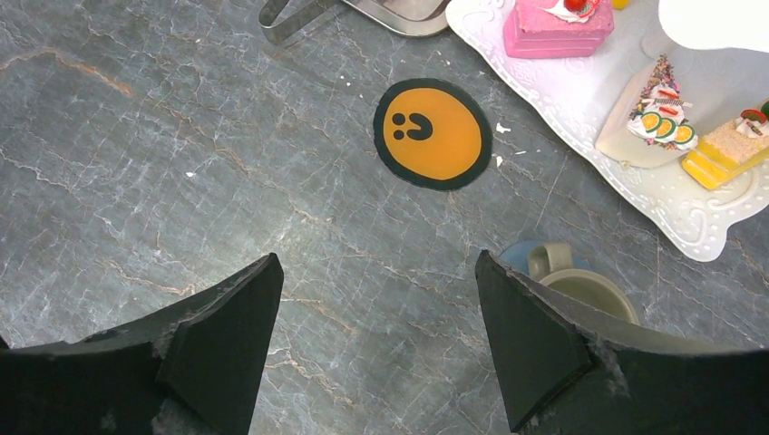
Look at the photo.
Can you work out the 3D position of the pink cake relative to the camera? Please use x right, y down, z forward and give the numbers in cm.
11.5, -12.9, 26.3
